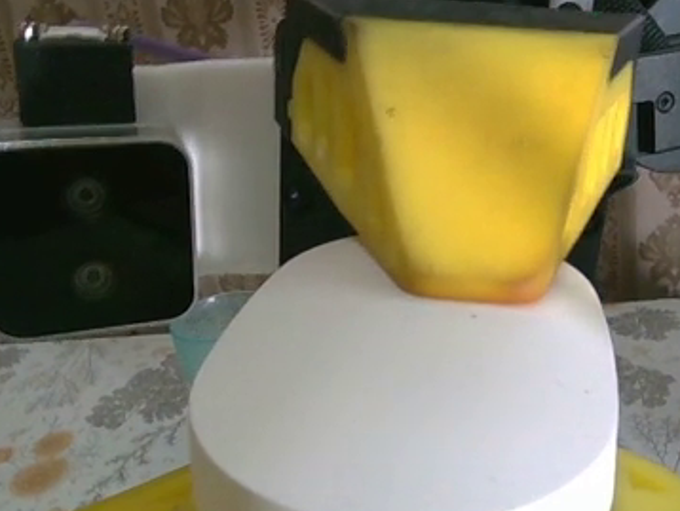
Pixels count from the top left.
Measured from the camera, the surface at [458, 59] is 8.3 cm away.
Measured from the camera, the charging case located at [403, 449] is 5.8 cm away.
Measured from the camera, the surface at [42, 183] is 14.8 cm away.
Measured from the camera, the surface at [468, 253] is 7.7 cm away.
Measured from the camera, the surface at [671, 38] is 21.7 cm away.
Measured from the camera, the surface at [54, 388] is 67.8 cm away.
